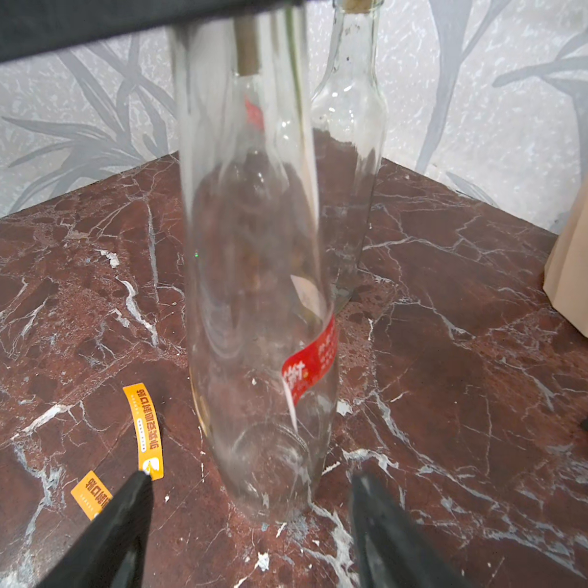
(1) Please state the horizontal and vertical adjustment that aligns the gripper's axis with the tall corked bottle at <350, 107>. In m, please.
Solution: right: 0.066 meters, up: 0.095 meters
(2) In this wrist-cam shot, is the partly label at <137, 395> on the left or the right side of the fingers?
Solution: left
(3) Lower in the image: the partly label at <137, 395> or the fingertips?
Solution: the fingertips
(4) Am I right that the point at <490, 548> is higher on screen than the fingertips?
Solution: no
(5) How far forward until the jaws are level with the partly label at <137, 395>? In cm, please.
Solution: around 15.8 centimeters
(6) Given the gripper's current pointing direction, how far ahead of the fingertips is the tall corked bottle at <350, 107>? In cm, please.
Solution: around 19.2 centimeters
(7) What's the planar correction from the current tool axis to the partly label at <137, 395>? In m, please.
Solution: left: 0.099 meters, down: 0.112 meters
